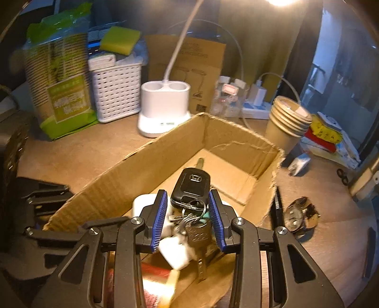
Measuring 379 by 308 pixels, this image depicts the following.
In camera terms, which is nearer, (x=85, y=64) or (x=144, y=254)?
(x=144, y=254)

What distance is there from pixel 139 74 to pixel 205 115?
0.535ft

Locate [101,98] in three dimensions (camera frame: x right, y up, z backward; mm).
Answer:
(-162, 105, -224)

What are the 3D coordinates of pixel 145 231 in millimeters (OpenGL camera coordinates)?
(-24, -44, -72)

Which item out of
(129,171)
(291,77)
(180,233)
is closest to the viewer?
(180,233)

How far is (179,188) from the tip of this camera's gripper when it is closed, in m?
0.011

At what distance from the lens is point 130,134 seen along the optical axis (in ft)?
0.832

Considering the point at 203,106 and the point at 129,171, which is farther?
the point at 203,106

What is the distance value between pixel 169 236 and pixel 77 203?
3.38 inches

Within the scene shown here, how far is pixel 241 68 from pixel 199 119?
0.739 feet

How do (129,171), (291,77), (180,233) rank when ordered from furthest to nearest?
(291,77) > (129,171) > (180,233)

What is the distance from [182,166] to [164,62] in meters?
0.214

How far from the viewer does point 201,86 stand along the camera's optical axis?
0.908ft

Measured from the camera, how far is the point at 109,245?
0.061 meters

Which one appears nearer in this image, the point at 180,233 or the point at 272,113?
the point at 180,233

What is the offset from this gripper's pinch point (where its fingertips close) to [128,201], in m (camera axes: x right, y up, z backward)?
(-0.067, -0.015, -0.019)

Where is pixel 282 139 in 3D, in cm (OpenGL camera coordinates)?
(15.0, 2.4, -19.4)

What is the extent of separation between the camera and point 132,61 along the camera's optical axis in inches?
8.58

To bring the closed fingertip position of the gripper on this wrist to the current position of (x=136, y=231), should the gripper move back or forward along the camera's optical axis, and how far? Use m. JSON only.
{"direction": "back", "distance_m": 0.059}

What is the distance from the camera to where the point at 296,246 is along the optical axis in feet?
0.159

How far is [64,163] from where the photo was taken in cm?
18.5

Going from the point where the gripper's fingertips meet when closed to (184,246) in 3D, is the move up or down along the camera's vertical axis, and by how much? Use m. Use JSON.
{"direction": "down", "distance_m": 0.039}

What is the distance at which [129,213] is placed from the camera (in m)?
0.153

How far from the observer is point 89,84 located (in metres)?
0.212

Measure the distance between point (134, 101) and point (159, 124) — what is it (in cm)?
8.1

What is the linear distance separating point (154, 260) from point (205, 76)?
1.010 feet

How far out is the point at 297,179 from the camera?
0.726 feet
